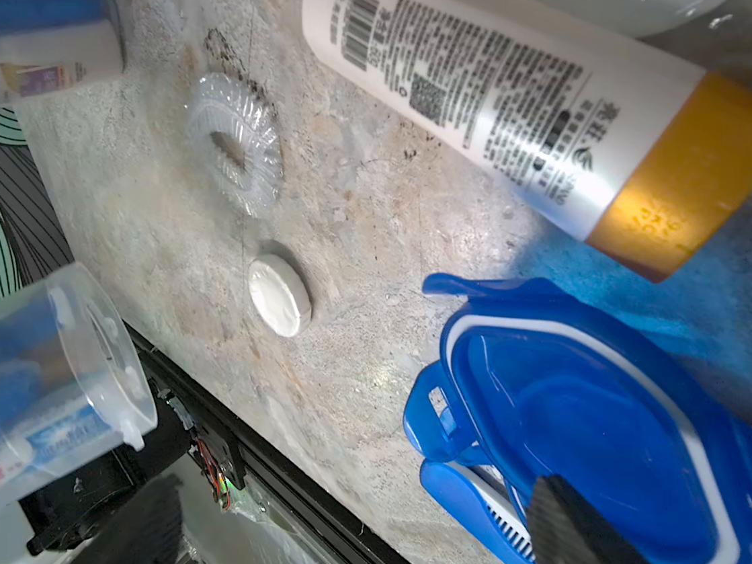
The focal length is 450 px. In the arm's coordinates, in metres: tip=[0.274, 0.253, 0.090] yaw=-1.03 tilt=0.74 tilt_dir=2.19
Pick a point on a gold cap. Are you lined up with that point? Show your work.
Gold cap: pixel (687, 181)
Going straight down, the gripper lands at: (496, 339)
Error right in the picture ≈ 0.031 m
Error up in the picture ≈ 0.057 m
Picture right, in the arm's axes = (cos(yaw), sin(yaw)) = (cos(-1.03), sin(-1.03)) = (0.515, -0.857)
Picture up, in the arm's axes = (-sin(yaw), cos(yaw)) = (0.857, 0.515)
Move = error right × picture right + error up × picture up = 0.031 × (0.515, -0.857) + 0.057 × (0.857, 0.515) = (0.065, 0.003) m
New position = tip + move = (0.274, 0.253) + (0.065, 0.003) = (0.339, 0.256) m
Length of the move = √(0.065² + 0.003²) = 0.065 m
Lined up (within 0.02 m)? 0.065 ≥ 0.02, so no
